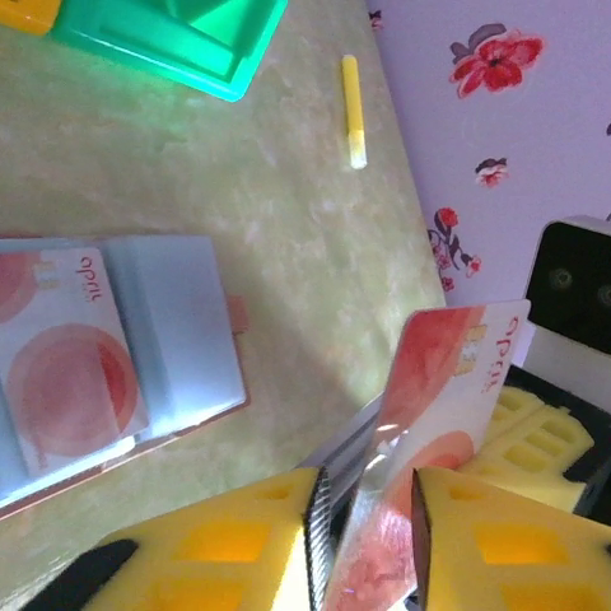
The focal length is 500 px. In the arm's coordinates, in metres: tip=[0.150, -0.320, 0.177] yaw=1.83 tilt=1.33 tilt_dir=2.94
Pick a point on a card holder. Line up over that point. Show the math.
Card holder: at (186, 332)
Where the gripper would land: (369, 461)
Error right in the image ≈ 0.065 m, after correcting for the viewing angle (in raw pixels, the point is left of the landing spot)
Error up in the image ≈ 0.092 m
Image right, in the arm's axes = (cos(yaw), sin(yaw)) = (cos(1.83), sin(1.83)) = (-0.256, 0.967)
Image up, in the arm's axes = (-sin(yaw), cos(yaw)) = (-0.967, -0.256)
Move = error right × image right + error up × image up = 0.065 × (-0.256, 0.967) + 0.092 × (-0.967, -0.256) = (-0.106, 0.039) m
Goal = tip + move = (0.150, -0.320) + (-0.106, 0.039) = (0.044, -0.281) m
Length of the move = √((-0.106)² + 0.039²) = 0.113 m
Lined up before moving (within 0.02 m)? 0.113 ≥ 0.02, so no
